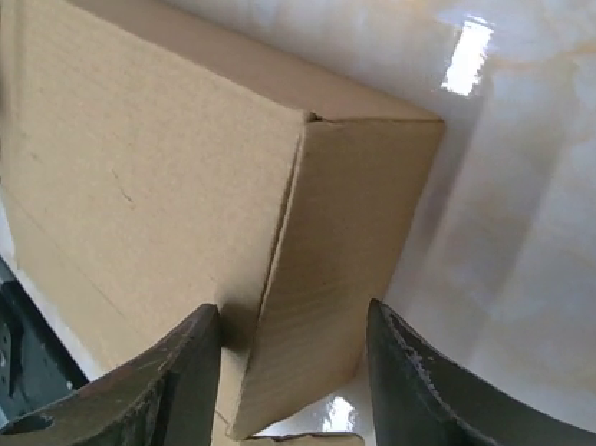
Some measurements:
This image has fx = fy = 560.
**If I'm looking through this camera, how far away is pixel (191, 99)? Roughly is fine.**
approximately 142 mm

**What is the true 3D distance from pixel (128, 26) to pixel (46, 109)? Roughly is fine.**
approximately 63 mm

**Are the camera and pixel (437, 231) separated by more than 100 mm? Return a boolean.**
true

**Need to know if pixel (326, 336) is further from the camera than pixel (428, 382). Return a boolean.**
true

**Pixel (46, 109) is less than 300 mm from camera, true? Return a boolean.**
true

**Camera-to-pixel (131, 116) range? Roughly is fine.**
approximately 165 mm

